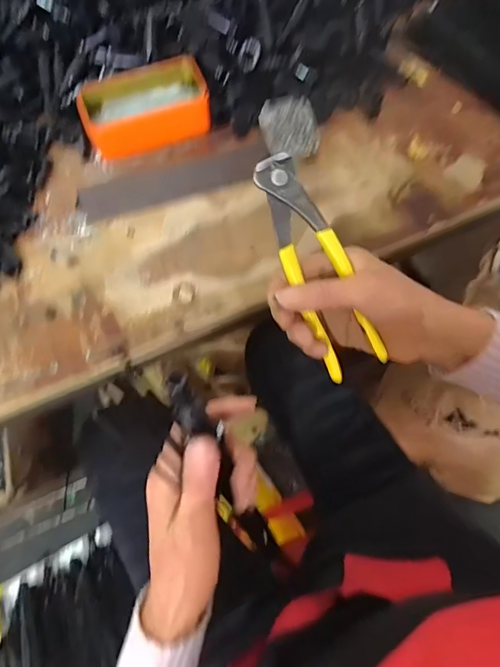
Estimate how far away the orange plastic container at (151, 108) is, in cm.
48.8
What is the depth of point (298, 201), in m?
0.28
